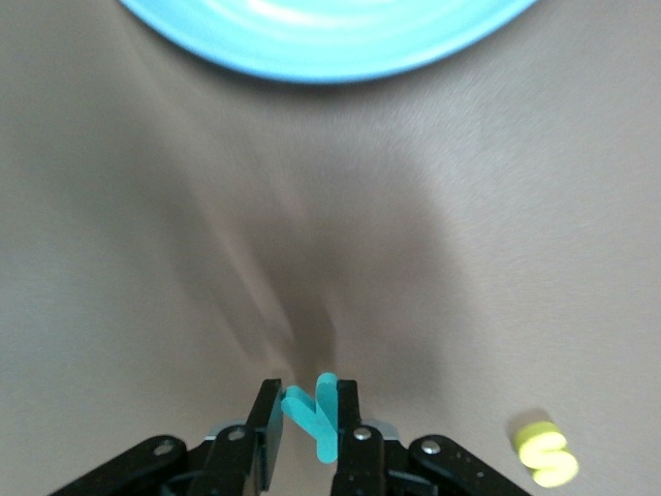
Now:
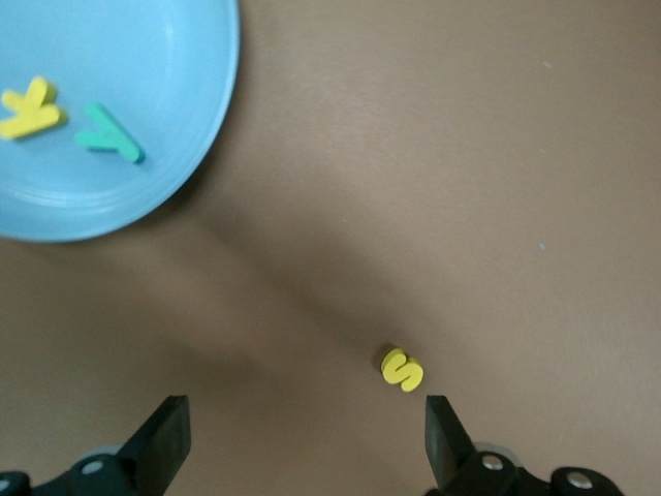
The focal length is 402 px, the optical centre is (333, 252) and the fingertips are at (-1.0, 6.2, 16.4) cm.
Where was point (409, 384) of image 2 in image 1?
[549, 478]
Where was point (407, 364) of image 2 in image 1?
[562, 452]
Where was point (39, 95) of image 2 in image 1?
out of view
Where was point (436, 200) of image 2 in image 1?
out of view
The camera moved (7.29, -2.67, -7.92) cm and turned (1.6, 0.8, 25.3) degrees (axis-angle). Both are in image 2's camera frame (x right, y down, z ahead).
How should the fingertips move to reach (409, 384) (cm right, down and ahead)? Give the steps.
Same point in image 1: (549, 478)
Lens distortion: small
With the camera's turn undone = (549, 478) rotated by (-1.6, -0.8, -25.3) degrees = (623, 376)
Disparity in x = 623 - 409 = 214 px
Pixels from centre = 623 - 333 = 290 px
Depth = (focal length * move right - pixels from centre * move ahead) / disparity = (402 * 7.29 - 290 * (-7.92)) / 214 = (2930.58 - (-2296.8)) / 214 = 5227.38 / 214 = 24.4 cm
Right of the camera = (x - centre x) * depth / focal length = (409 - 333) * 24.4 / 402 = 4.6 cm
Down from the camera = (y - centre y) * depth / focal length = (384 - 252) * 24.4 / 402 = 8.0 cm
From the fingertips = (right, down, depth) - fingertips = (4.6, 8.0, 24.4) - (-1.0, 6.2, 16.4) = (5.6, 1.8, 8.0) cm
Between the fingers? no
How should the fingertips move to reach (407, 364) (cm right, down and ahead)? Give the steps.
Same point in image 1: (562, 452)
Lens distortion: small
With the camera's turn undone = (562, 452) rotated by (-1.6, -0.8, -25.3) degrees = (623, 347)
Disparity in x = 623 - 407 = 216 px
Pixels from centre = 623 - 333 = 290 px
Depth = (focal length * move right - pixels from centre * move ahead) / disparity = (402 * 7.29 - 290 * (-7.92)) / 216 = (2930.58 - (-2296.8)) / 216 = 5227.38 / 216 = 24.2 cm
Right of the camera = (x - centre x) * depth / focal length = (407 - 333) * 24.2 / 402 = 4.5 cm
Down from the camera = (y - centre y) * depth / focal length = (364 - 252) * 24.2 / 402 = 6.7 cm
From the fingertips = (right, down, depth) - fingertips = (4.5, 6.7, 24.2) - (-1.0, 6.2, 16.4) = (5.5, 0.5, 7.8) cm
Between the fingers? no
